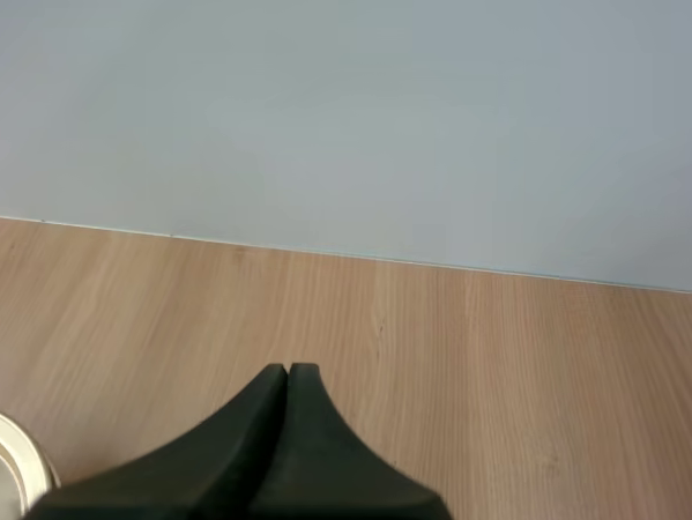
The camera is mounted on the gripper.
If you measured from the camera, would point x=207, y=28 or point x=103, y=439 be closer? point x=207, y=28
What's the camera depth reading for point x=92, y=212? 426 millimeters
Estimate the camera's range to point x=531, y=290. 407 millimeters
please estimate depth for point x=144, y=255 428 millimeters
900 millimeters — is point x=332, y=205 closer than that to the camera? yes
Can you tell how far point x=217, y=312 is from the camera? 392 millimeters
